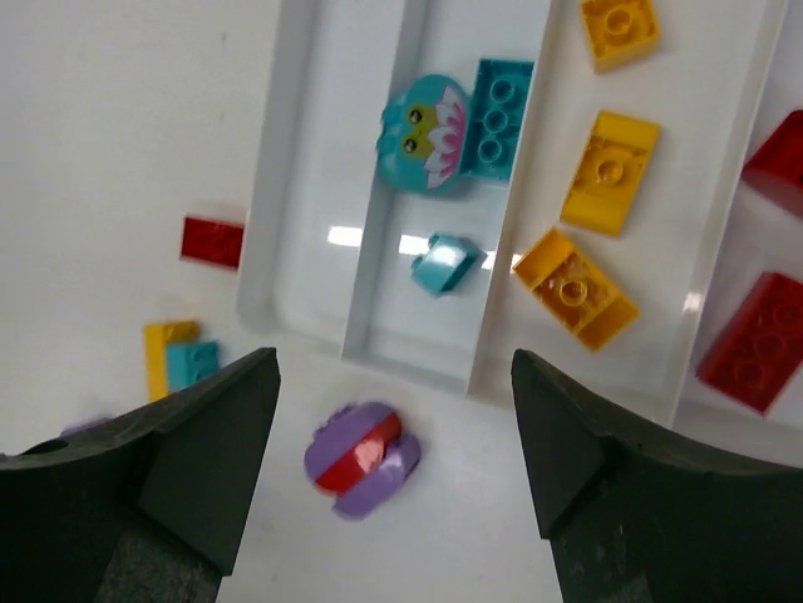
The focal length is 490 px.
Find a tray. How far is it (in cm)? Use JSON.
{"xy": [333, 241], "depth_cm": 33.1}
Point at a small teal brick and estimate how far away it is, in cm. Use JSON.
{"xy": [191, 361], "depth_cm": 34.8}
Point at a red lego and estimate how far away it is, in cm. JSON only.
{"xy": [754, 357], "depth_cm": 23.4}
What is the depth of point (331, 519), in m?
0.35
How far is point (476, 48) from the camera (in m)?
0.29
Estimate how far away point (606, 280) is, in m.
0.23
